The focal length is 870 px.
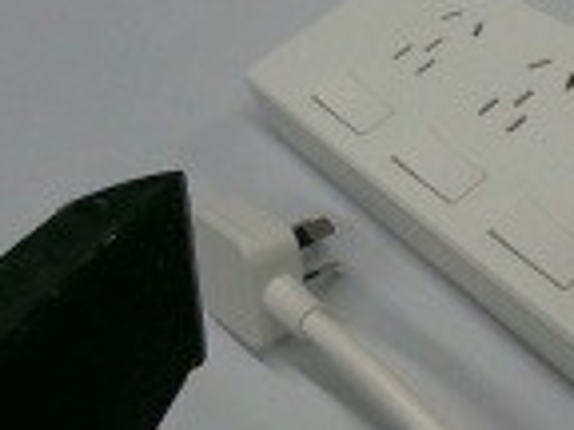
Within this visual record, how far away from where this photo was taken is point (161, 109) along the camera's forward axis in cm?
36.0

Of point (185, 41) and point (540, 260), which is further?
point (185, 41)

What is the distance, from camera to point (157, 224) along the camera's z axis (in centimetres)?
9.2

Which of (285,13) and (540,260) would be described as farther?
(285,13)

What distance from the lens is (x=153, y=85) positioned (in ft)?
1.221

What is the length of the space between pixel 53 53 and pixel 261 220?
19.9 centimetres

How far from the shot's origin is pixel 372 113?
27.5 cm

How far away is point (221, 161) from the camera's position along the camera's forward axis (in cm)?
32.8

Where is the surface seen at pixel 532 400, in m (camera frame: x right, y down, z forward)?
(0.064, 0.049, 0.223)

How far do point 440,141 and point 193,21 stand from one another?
0.172 meters

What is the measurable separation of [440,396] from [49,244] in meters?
0.169

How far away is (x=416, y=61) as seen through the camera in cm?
28.5

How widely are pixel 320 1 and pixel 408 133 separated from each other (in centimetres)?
12.6

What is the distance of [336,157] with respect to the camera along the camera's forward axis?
276mm

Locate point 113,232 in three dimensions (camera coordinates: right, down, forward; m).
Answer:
(-0.015, 0.001, 0.086)

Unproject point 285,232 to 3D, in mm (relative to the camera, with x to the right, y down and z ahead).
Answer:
(1, 5, 245)

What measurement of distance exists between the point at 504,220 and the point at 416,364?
0.048 metres

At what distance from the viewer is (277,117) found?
30.9 cm

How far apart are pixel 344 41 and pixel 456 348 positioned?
0.121m

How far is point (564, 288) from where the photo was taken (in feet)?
0.692
